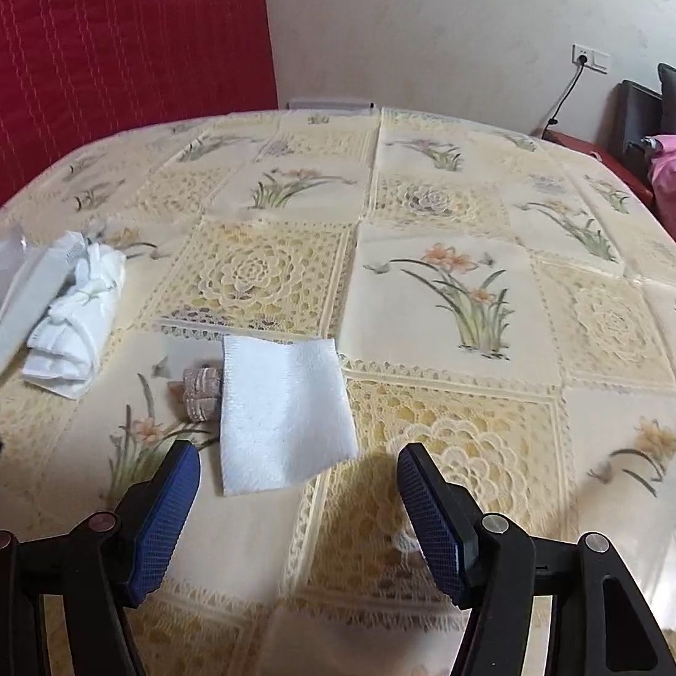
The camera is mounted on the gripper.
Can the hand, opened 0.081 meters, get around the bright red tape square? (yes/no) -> bright red tape square not visible
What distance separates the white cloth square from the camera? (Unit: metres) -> 0.132 meters
